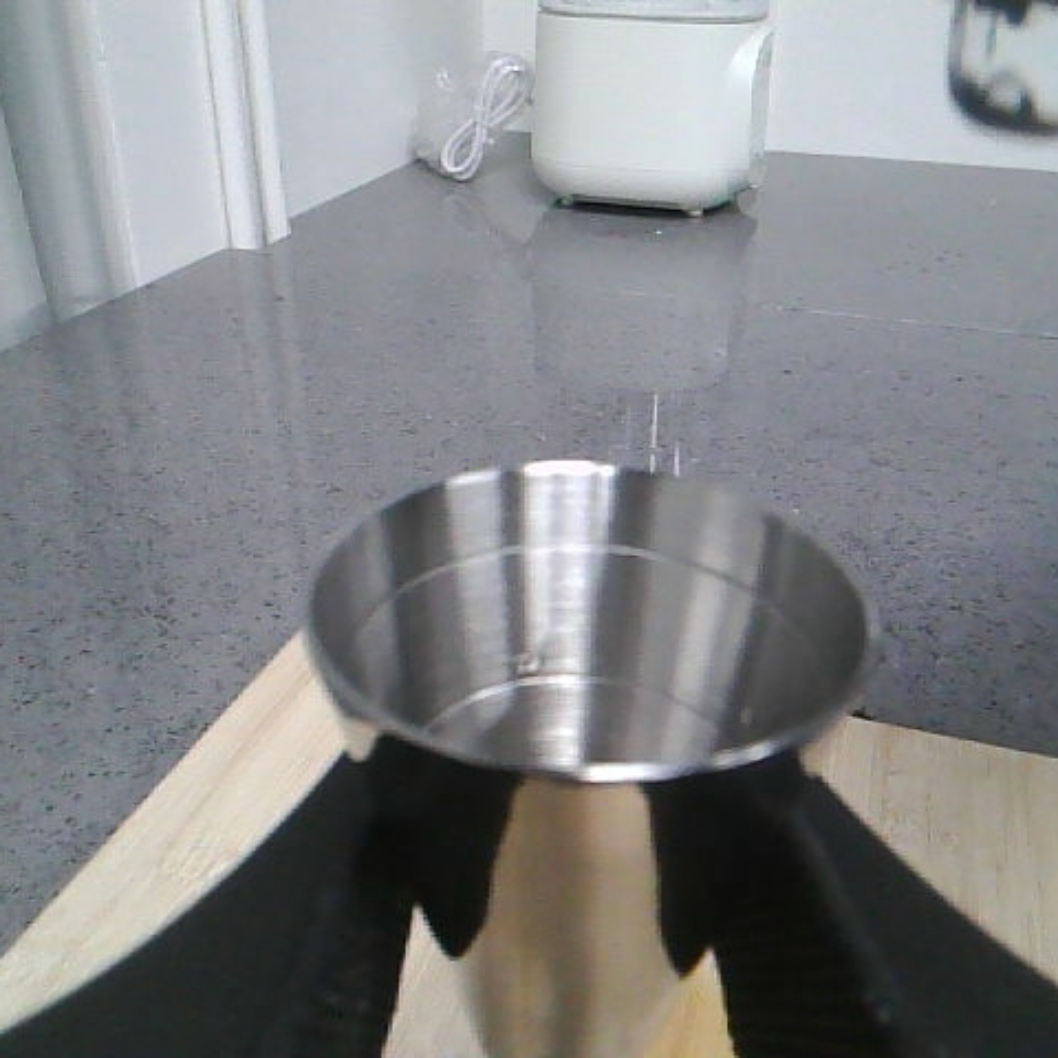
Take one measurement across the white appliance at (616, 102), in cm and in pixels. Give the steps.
Real span ~ 21.1 cm
Edge pixels: (534, 99), (765, 108)
Apparent span = sqrt((765 - 534)**2 + (108 - 99)**2) = 231 px
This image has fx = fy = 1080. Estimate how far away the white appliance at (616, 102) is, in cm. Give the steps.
Distance = focal length * real span / apparent span = 1080 * 21.1 / 231 = 98.6 cm
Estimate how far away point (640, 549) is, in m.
0.109
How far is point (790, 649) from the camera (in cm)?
10.1
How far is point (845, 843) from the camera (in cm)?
8.8
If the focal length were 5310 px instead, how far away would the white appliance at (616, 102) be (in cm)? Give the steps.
Distance = focal length * real span / apparent span = 5310 * 21.1 / 231 = 485.0 cm
